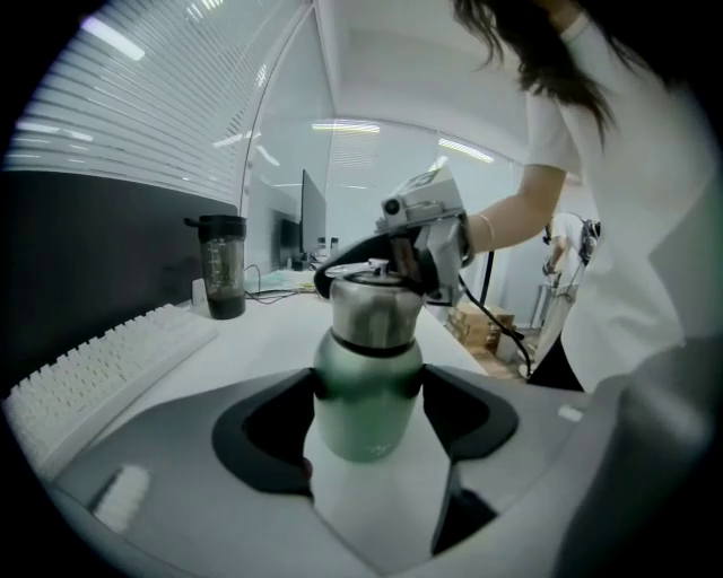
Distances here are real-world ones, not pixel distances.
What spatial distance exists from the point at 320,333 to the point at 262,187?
649mm

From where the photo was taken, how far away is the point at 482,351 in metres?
1.401

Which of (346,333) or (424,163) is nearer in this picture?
(346,333)

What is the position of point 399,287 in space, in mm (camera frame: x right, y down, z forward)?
(20, 1, 90)

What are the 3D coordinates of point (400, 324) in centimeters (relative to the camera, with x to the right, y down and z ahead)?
(2.1, 2.1, 9.1)

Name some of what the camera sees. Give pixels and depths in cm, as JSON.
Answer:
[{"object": "green bottle", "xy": [367, 388], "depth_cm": 8.8}, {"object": "steel lid", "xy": [374, 309], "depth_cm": 8.6}]

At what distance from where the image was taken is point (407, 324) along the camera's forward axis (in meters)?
0.093

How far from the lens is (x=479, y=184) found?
1628mm

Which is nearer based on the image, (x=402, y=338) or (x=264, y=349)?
(x=402, y=338)

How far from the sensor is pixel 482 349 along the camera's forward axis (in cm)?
142.9

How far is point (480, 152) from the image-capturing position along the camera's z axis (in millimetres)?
1526

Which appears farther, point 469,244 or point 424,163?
point 424,163

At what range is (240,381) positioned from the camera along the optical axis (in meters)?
0.149

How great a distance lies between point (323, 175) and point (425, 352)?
1738mm

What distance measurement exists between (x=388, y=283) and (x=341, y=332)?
0.038 m

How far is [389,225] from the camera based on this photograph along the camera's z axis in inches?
7.06

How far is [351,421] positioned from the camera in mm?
93
